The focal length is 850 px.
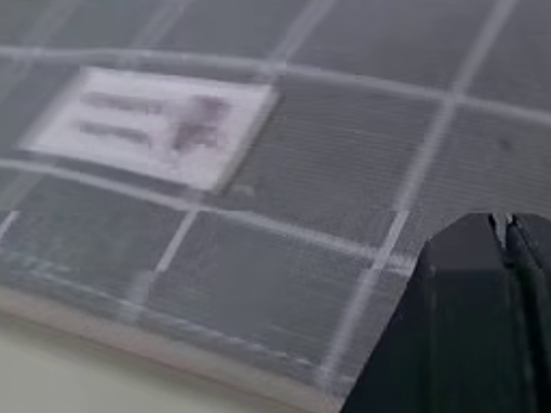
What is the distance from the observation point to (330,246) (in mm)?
144

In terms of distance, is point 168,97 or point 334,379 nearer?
point 334,379

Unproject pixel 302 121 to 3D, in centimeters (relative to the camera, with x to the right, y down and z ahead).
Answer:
(0.6, -1.6, 16.5)

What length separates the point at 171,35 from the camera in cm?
20.0

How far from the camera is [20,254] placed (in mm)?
171

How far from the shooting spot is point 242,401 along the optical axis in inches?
5.81

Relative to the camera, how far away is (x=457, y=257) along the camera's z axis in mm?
78

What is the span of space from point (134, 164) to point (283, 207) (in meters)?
0.036

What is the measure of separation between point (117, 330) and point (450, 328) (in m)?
0.095

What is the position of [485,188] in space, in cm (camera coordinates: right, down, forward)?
(3.6, -0.3, 14.1)

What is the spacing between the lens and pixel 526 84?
153 mm

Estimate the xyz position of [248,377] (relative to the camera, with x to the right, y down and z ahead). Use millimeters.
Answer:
(-4, 27, 138)

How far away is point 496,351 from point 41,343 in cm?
12.4

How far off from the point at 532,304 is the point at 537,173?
0.245 feet

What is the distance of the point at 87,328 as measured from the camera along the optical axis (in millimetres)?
161

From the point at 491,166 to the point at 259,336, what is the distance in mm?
48

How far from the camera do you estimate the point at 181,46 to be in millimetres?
196

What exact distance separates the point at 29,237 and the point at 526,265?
120 millimetres

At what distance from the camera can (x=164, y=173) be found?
16.8 centimetres
